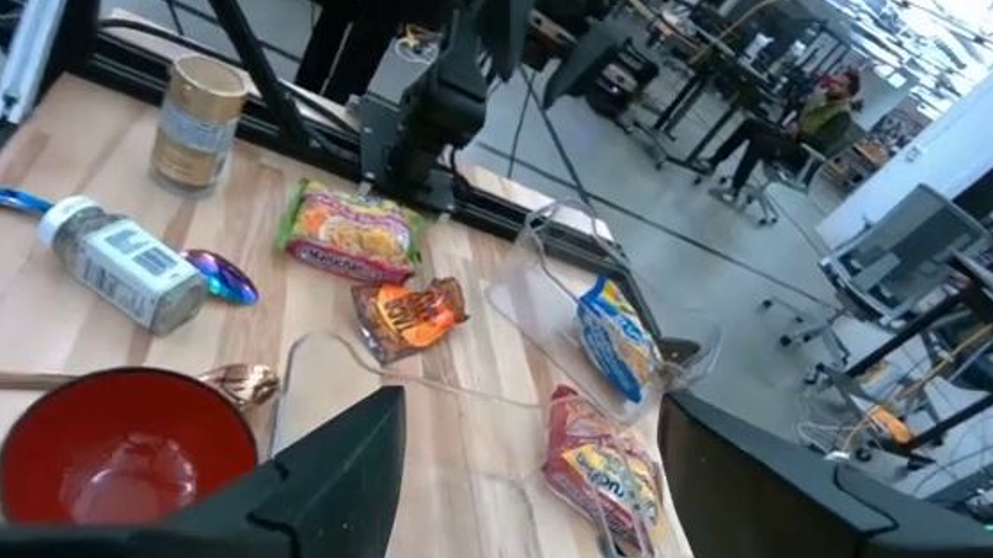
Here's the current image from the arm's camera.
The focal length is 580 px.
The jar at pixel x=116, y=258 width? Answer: approx. 5.4 centimetres
